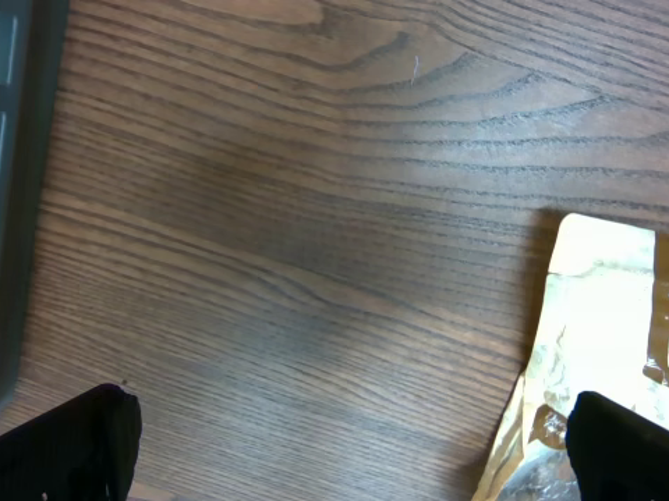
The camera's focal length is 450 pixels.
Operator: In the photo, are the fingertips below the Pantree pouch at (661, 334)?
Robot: yes
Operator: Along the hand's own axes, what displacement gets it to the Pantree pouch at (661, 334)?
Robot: right 135 mm, down 45 mm, forward 87 mm
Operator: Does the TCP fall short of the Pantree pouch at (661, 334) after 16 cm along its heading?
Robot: no
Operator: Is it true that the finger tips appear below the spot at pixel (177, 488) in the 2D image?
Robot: no
